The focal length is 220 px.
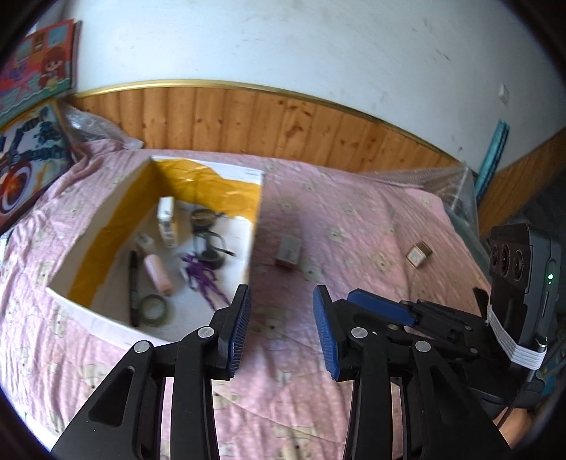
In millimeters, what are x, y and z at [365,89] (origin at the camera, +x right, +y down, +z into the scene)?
(271, -462, 542)

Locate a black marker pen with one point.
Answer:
[133,283]

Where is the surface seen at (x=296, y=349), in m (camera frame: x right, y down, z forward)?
(0.023, 0.162, 0.279)

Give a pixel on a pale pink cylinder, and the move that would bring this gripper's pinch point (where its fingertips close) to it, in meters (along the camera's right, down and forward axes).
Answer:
(158, 274), offset (-0.173, 0.022, 0.145)

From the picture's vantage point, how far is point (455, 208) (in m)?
0.808

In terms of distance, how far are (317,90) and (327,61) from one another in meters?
0.103

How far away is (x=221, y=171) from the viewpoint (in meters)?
0.369

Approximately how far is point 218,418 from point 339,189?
63.1 cm

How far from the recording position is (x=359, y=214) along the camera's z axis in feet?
1.857

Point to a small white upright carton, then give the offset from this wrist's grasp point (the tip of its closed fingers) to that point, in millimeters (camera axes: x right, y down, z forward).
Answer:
(166,220), offset (-177, -57, 177)

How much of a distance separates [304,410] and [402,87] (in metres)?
0.874

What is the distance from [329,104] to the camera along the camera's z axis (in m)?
0.578

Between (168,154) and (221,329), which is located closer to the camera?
(221,329)

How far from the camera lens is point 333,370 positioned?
0.068m

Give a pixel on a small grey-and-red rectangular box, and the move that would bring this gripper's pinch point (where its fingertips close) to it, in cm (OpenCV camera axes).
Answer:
[289,252], offset (1.7, -0.3, 26.2)

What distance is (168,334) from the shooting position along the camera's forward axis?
0.249 metres

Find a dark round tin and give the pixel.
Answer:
(202,217)

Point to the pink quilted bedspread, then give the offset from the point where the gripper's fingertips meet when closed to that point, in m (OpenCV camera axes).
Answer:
(353, 219), offset (0.190, -0.073, 0.408)

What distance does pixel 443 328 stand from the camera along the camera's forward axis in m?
0.124

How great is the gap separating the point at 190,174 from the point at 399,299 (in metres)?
0.465

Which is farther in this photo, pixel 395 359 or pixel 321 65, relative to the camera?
pixel 321 65

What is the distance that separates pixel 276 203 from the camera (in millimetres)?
512

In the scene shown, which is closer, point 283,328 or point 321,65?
point 283,328
